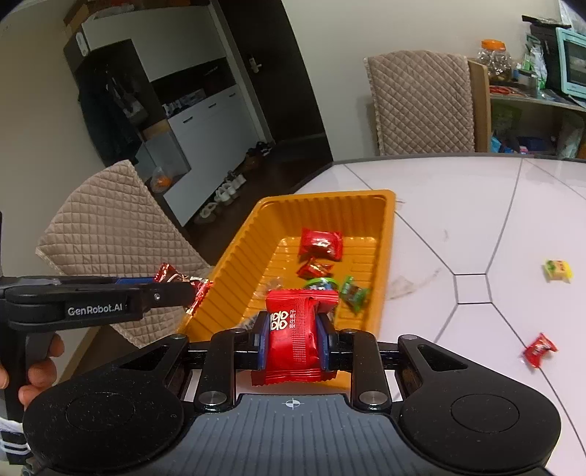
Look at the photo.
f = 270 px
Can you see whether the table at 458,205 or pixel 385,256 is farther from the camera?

The table at 458,205 is deeper.

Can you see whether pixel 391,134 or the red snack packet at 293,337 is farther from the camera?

Pixel 391,134 is deeper.

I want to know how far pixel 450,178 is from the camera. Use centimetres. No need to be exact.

45 centimetres.

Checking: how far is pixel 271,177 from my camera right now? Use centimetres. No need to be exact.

Roughly 250 centimetres.

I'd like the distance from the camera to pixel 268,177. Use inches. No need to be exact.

It's about 99 inches away.

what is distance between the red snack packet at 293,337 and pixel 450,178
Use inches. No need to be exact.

Roughly 19 inches in a straight line.

